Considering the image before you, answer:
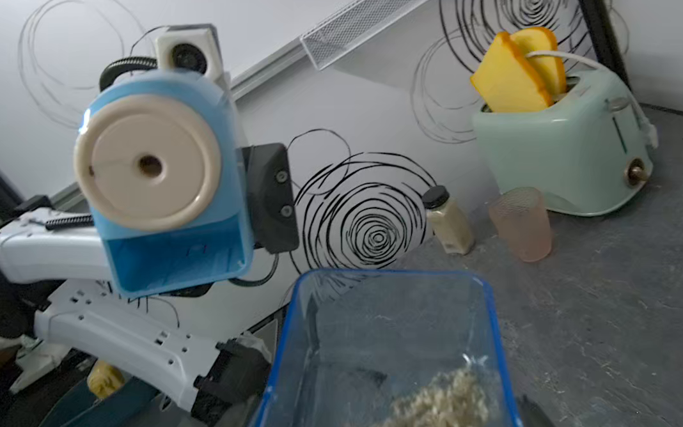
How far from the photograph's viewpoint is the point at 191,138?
0.537 ft

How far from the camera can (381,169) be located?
31.76 inches

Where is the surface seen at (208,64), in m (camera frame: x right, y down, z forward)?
(-0.082, -0.088, 0.273)

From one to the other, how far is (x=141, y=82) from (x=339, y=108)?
612mm

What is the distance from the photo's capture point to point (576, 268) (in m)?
0.53

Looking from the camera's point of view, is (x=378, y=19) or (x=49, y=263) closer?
(x=49, y=263)

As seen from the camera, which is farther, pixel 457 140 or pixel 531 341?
pixel 457 140

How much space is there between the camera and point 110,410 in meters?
0.86

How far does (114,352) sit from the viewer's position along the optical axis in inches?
20.82

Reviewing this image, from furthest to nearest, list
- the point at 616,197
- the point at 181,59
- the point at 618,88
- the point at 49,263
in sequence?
the point at 616,197 > the point at 618,88 > the point at 49,263 > the point at 181,59

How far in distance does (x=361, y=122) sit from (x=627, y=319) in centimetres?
50.3

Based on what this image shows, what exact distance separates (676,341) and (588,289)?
111 mm

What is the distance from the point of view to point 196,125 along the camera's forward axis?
0.537 ft

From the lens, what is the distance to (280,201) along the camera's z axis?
10.89 inches

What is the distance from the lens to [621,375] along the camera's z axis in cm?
40.2

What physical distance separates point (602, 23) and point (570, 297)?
511 millimetres

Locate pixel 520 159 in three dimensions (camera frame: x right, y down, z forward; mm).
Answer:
(266, -75, 605)

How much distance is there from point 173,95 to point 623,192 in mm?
574

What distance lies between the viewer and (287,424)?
0.282 ft

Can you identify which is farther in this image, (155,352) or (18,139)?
(18,139)

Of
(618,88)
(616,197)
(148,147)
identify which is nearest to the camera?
(148,147)

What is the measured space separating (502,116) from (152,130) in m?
0.55

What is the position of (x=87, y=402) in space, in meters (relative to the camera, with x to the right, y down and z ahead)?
(-0.517, 0.359, 0.976)
